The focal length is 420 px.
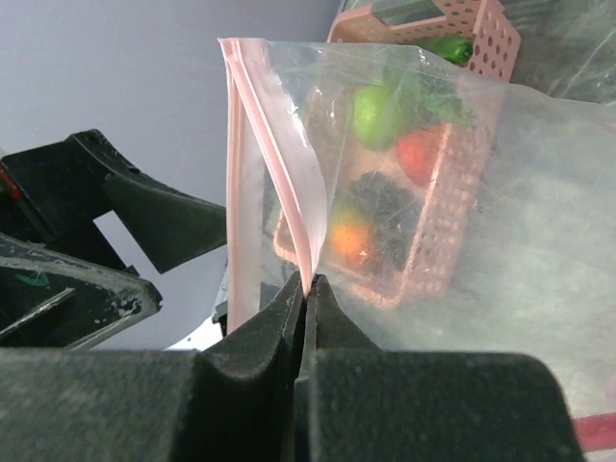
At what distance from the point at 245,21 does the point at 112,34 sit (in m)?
0.184

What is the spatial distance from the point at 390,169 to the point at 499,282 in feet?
0.488

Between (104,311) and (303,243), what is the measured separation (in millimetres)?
98

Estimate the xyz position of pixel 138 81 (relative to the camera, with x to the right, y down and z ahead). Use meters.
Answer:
(-0.230, -0.203, 0.573)

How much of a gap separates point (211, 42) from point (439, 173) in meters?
0.392

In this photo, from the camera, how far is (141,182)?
24.7 centimetres

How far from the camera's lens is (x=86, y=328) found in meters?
0.179

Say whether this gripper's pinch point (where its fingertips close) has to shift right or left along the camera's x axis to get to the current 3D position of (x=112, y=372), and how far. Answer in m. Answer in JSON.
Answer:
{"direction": "left", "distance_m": 0.016}

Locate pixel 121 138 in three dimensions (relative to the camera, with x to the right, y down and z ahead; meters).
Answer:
(-0.259, -0.129, 0.590)

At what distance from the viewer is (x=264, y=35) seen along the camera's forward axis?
2.078ft

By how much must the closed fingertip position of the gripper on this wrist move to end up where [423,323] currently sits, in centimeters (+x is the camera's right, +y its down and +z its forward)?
(12.0, 7.8, 28.0)

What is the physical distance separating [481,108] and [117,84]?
1.505 feet

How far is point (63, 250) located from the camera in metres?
0.231

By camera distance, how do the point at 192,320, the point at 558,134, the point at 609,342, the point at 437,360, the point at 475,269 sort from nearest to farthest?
the point at 437,360
the point at 609,342
the point at 558,134
the point at 475,269
the point at 192,320

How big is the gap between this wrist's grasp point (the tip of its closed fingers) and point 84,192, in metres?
0.169

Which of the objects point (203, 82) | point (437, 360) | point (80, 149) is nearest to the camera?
point (437, 360)

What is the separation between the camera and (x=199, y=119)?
63.6cm

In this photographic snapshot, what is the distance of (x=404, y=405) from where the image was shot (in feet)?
0.100

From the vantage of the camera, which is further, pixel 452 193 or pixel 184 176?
pixel 184 176

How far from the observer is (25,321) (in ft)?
0.591

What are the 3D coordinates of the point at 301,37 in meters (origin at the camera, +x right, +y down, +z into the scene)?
(-0.010, -0.309, 0.664)

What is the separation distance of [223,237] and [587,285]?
0.281 metres

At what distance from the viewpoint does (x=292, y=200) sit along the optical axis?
130 mm

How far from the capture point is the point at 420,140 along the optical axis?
40.3cm

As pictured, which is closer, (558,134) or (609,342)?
(609,342)

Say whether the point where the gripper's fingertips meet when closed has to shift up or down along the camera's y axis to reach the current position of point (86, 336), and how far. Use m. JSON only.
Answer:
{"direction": "down", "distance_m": 0.027}

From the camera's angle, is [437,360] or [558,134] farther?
[558,134]
